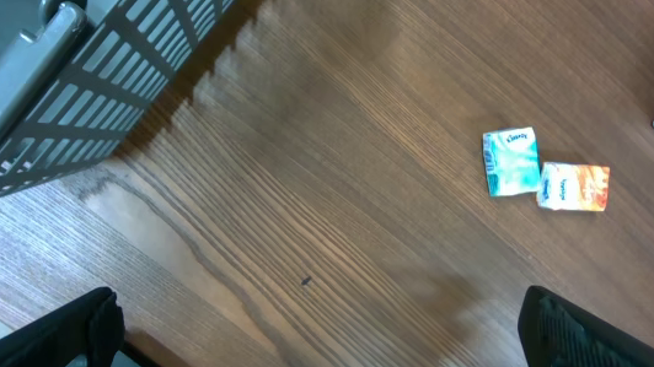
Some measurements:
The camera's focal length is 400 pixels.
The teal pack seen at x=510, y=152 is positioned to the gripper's right.
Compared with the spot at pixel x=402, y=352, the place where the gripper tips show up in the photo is higher.
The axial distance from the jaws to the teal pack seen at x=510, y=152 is 0.331 m.
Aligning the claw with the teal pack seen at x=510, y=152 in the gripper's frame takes 0.208 m to the right and 0.105 m down.
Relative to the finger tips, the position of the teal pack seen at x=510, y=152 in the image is higher.
